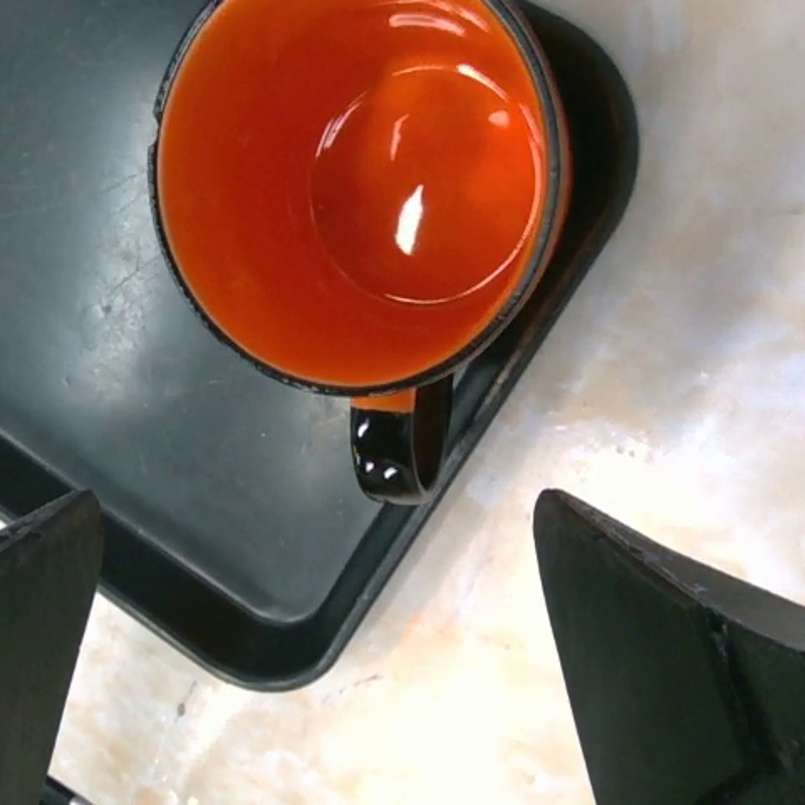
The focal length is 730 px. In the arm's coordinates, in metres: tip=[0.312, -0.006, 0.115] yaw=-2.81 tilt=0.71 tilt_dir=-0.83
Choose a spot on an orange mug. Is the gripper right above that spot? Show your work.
Orange mug: at (363, 160)
Spot straight below the gripper: (358, 465)
Offset right in the picture ≈ -0.018 m
Offset up in the picture ≈ 0.076 m
Picture right, in the arm's axes = (cos(yaw), sin(yaw)) = (cos(-2.81), sin(-2.81)) = (-0.946, -0.326)
Picture up, in the arm's axes = (-sin(yaw), cos(yaw)) = (0.326, -0.946)
Move = offset right * picture right + offset up * picture up = -0.018 * (-0.946, -0.326) + 0.076 * (0.326, -0.946) = (0.042, -0.066) m
New position = tip + move = (0.312, -0.006) + (0.042, -0.066) = (0.354, -0.072) m
Length of the move = sqrt(0.042^2 + (-0.066)^2) = 0.078 m
Lined up (within 0.02 m)? 0.078 >= 0.02, so no
